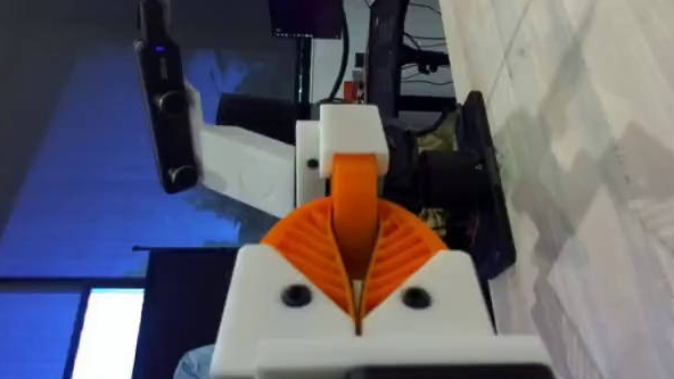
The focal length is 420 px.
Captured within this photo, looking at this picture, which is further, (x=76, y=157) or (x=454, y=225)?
(x=76, y=157)

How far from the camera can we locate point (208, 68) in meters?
2.52

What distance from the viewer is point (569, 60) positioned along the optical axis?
29.8 centimetres

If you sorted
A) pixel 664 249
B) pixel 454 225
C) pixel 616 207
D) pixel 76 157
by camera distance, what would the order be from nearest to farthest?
pixel 664 249 → pixel 616 207 → pixel 454 225 → pixel 76 157

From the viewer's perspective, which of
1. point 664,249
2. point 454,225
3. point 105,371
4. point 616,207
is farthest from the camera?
point 105,371

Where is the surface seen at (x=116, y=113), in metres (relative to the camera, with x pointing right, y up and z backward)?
(-1.412, 0.491, -2.696)

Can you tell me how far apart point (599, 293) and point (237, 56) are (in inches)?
101.18

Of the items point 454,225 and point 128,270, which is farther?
point 128,270

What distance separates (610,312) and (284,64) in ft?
8.10

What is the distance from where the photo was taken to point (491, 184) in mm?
404

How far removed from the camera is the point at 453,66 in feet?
1.84

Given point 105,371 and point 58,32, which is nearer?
point 105,371

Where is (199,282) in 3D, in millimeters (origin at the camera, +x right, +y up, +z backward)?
(-637, -434, -1962)

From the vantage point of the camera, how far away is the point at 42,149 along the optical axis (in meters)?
2.59

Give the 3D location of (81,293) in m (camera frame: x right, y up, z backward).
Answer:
(-1.467, -0.595, -2.437)

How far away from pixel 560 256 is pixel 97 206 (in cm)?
277.7

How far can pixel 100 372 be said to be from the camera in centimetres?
232.9

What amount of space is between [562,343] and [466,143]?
0.760 feet

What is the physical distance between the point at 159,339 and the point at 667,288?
1.99 meters

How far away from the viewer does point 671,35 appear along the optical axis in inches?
8.32

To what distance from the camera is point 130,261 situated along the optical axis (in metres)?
2.51

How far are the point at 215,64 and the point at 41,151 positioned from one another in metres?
1.20

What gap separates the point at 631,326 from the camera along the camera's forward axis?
0.24 meters
